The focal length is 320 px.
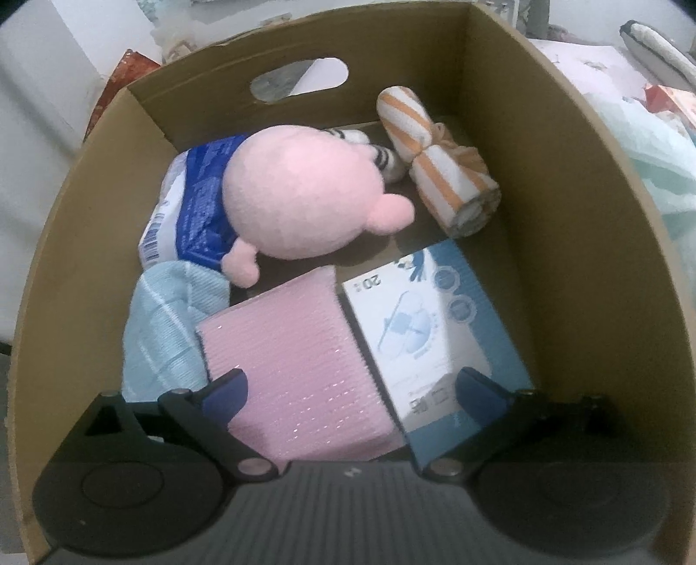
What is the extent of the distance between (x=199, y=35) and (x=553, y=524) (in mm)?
1807

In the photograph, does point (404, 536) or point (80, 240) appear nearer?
point (404, 536)

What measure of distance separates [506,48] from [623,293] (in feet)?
0.47

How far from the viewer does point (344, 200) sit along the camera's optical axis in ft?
0.55

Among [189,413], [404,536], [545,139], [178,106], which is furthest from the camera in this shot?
[178,106]

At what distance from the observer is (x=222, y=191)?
7.33 inches

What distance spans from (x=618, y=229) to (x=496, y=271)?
9.7 cm

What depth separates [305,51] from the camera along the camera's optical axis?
189 millimetres

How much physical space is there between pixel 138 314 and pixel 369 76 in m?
0.23

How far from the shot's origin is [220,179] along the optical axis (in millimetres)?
203

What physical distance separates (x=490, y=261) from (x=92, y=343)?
0.26m

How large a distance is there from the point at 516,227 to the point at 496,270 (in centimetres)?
2.9

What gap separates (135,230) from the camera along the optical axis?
0.667 feet

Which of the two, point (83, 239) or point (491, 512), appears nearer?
point (491, 512)

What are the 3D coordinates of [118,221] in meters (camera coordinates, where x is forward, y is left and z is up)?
(0.186, 0.168, 0.053)

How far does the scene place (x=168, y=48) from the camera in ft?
3.35

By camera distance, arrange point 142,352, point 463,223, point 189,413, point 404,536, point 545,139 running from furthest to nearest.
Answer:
1. point 463,223
2. point 142,352
3. point 545,139
4. point 189,413
5. point 404,536

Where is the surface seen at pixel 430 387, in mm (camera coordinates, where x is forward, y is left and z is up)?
(150, -39, -45)

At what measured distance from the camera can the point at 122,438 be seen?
5.7 centimetres

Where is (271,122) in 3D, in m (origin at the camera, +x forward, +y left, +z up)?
(0.249, 0.068, 0.151)

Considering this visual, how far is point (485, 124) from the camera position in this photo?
18.7cm

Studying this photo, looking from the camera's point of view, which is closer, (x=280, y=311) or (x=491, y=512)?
(x=491, y=512)

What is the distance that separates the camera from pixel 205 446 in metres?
0.07
